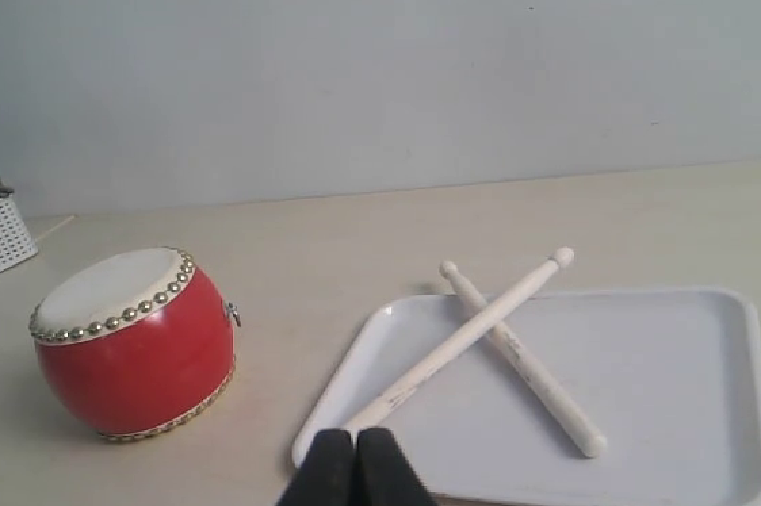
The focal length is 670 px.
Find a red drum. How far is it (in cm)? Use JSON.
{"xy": [132, 336], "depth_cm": 43.9}
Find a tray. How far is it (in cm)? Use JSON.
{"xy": [662, 365], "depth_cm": 40.6}
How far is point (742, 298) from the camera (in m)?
0.424
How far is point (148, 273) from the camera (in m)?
0.473
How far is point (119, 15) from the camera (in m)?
0.780
